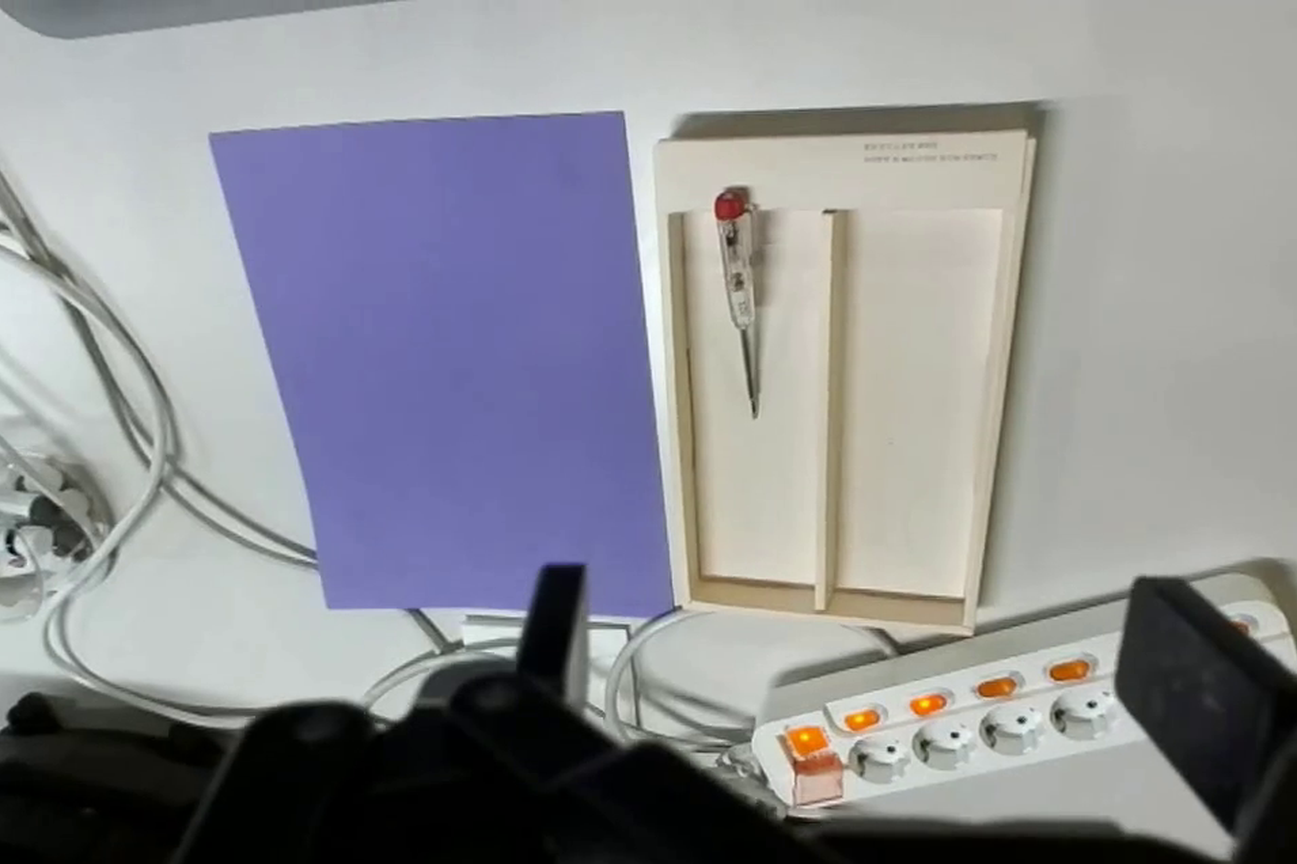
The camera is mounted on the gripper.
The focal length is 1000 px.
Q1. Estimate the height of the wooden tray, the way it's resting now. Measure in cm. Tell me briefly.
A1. It stands 2.7 cm high.

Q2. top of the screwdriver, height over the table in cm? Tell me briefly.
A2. Its top is 3.0 cm up.

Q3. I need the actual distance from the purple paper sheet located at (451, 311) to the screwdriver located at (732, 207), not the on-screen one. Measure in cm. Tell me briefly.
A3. Roughly 19.4 cm.

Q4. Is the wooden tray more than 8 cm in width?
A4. Yes

